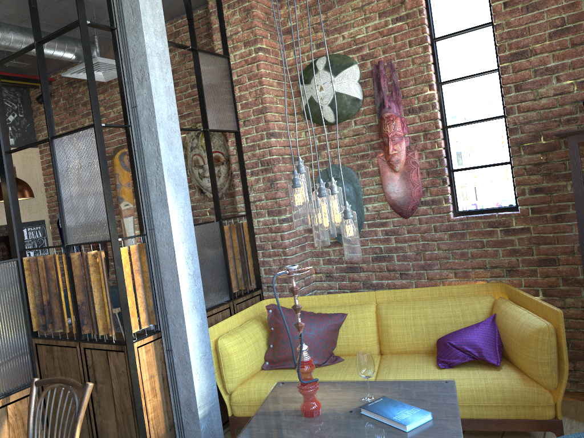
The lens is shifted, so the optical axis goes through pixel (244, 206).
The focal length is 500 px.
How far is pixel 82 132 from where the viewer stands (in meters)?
2.92

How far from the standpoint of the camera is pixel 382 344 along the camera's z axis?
342 centimetres

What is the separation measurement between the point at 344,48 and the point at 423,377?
2.38 meters

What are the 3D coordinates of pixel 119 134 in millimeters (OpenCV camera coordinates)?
(-1317, -750, 5295)

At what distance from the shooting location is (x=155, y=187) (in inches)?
117

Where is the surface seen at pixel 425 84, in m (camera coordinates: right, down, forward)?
(1.26, -0.85, 3.50)

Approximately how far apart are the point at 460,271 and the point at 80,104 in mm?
4267

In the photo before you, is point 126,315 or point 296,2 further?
point 296,2

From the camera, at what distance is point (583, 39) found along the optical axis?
117 inches

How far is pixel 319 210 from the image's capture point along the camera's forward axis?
2.23m

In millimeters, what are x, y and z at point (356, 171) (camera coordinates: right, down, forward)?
(860, -261, 3847)

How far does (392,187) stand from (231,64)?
157 centimetres

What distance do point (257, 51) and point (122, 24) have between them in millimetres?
1175

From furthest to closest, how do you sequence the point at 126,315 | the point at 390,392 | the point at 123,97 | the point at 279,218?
the point at 279,218 > the point at 123,97 > the point at 126,315 > the point at 390,392

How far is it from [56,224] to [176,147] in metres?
3.62

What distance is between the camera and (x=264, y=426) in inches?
90.7

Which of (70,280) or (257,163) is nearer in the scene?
(70,280)

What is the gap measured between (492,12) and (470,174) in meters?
1.06

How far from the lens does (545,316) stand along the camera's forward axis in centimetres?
273

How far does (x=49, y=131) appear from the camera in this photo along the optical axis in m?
3.08

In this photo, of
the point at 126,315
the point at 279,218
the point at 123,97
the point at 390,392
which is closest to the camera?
the point at 390,392

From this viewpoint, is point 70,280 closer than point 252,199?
Yes

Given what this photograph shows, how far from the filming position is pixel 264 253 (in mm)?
3956
